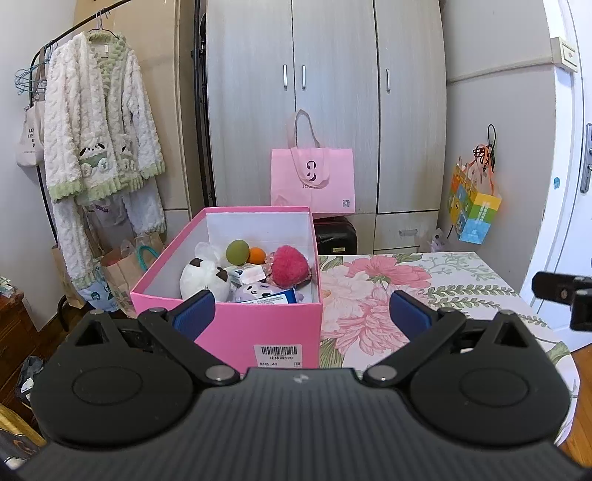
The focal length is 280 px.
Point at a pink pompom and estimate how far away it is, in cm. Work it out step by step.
Pixel: (290, 266)
Edge pixels: (278, 248), (296, 286)
Span in pixels = √((296 − 278)² + (286 − 248)²) = 42 px
True span ≈ 6.5 cm
Depth = focal length × true span ÷ span in pixels = 280 × 6.5 ÷ 42 = 43.3 cm
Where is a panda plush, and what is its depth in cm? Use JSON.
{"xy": [204, 275], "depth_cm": 35.9}
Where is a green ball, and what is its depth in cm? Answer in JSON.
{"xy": [237, 251], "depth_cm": 45.0}
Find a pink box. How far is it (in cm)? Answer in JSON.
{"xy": [259, 325], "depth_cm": 25.1}
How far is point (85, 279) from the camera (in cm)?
76.4
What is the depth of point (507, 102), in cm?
65.9
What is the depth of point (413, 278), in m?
0.467
